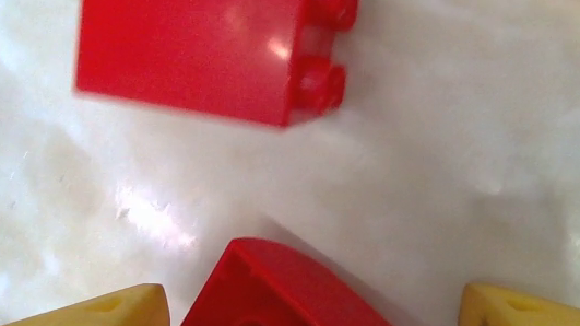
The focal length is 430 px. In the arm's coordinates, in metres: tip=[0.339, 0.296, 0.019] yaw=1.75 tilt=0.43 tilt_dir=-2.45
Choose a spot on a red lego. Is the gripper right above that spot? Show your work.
Red lego: at (213, 13)
Spot straight below the gripper: (314, 306)
Gap right in the picture ≈ -0.011 m
Gap up in the picture ≈ 0.057 m
Picture right, in the arm's axes = (cos(yaw), sin(yaw)) = (cos(1.75), sin(1.75)) = (-0.178, 0.984)
Picture up, in the arm's axes = (-sin(yaw), cos(yaw)) = (-0.984, -0.178)
Move = gap right × picture right + gap up × picture up = -0.011 × (-0.178, 0.984) + 0.057 × (-0.984, -0.178) = (-0.054, -0.021) m
Goal = tip + move = (0.339, 0.296) + (-0.054, -0.021) = (0.285, 0.275) m
Length of the move = √((-0.054)² + (-0.021)²) = 0.058 m
Lined up (within 0.02 m)? 0.058 ≥ 0.02, so no
